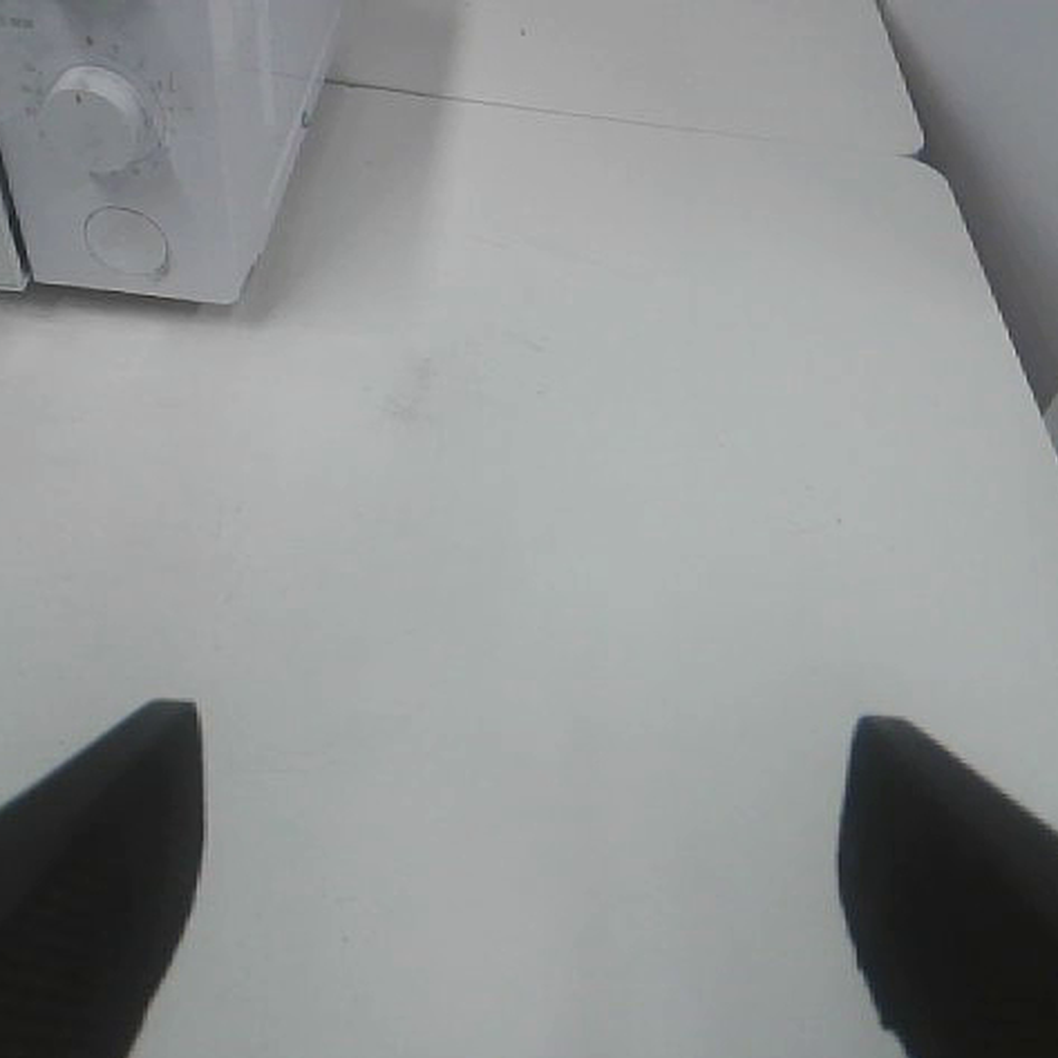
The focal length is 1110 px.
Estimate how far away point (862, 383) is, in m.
0.541
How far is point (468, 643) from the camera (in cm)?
41.4
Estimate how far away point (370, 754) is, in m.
0.380
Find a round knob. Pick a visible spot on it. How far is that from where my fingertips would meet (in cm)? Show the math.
Where the fingertips would meet: at (538, 787), depth ≈ 12.0 cm
Round knob: at (97, 117), depth ≈ 42.8 cm
Ahead = object depth - fingertip depth = 42.8 - 12.0 = 30.8 cm
Right of the fingertips ≈ -16.7 cm
Down from the fingertips ≈ -17.5 cm
Total distance = √(ahead² + right² + down²) = √(30.8² + (-16.7)² + (-17.5)²) = 39.2 cm
